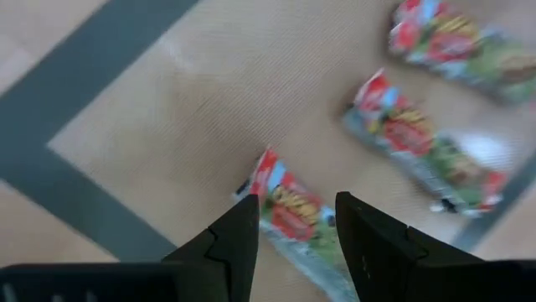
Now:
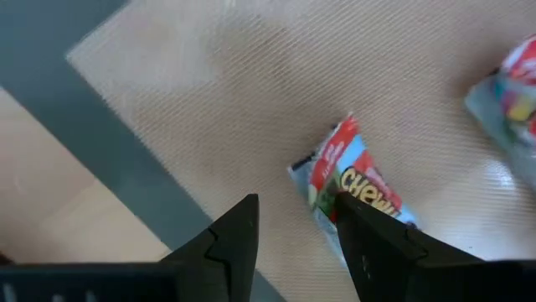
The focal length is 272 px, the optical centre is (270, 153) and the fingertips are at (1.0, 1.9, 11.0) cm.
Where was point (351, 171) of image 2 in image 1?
[279, 188]
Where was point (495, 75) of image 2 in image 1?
[352, 108]
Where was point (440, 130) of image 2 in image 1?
[334, 147]
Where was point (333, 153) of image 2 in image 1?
[263, 177]
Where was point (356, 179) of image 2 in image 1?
[284, 193]
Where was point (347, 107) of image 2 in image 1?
[266, 143]
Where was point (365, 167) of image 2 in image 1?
[289, 183]
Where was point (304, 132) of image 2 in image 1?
[238, 166]
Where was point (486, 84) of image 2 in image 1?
[350, 113]
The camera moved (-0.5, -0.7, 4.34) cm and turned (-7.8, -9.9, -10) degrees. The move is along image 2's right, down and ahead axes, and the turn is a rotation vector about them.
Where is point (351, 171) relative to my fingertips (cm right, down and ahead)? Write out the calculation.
Same point in image 1: (279, 188)
Lens distortion: small
Corrected for the turn = (279, 188) rotated by (7.8, 9.9, 10) degrees = (323, 156)
Disparity in x = 323 − 351 = -28 px
Pixels from centre = 323 − 270 = 53 px
Depth = (focal length × move right − pixels from centre × move ahead) / disparity = (272 × (-0.5) − 53 × 4.34) / (-28) = (-136 − 230.02) / (-28) = -366.02 / (-28) = 13.1 cm
Right of the camera = (x − centre x) × depth / focal length = (351 − 270) × 13.1 / 272 = 3.9 cm
Down from the camera = (y − centre y) × depth / focal length = (171 − 153) × 13.1 / 272 = 0.9 cm
From the fingertips = (right, down, depth) − fingertips = (3.9, 0.9, 13.1) − (1.0, 1.9, 11.0) = (2.9, -1.0, 2.1) cm
Is that point where the fingertips would close? no
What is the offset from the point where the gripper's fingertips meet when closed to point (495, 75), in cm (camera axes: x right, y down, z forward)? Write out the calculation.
Same point in image 1: (352, 108)
Lens distortion: small
Corrected for the turn = (352, 108) rotated by (7.8, 9.9, 10) degrees = (421, 85)
Disparity in x = 421 − 495 = -74 px
Pixels from centre = 421 − 270 = 151 px
Depth = (focal length × move right − pixels from centre × move ahead) / disparity = (272 × (-0.5) − 151 × 4.34) / (-74) = (-136 − 655.34) / (-74) = -791.34 / (-74) = 10.7 cm
Right of the camera ≈ 9.0 cm
Down from the camera ≈ -3.1 cm
From the fingertips = (right, down, depth) − fingertips = (9.0, -3.1, 10.7) − (1.0, 1.9, 11.0) = (8.0, -5.0, -0.3) cm
Is that point where the fingertips would close? no
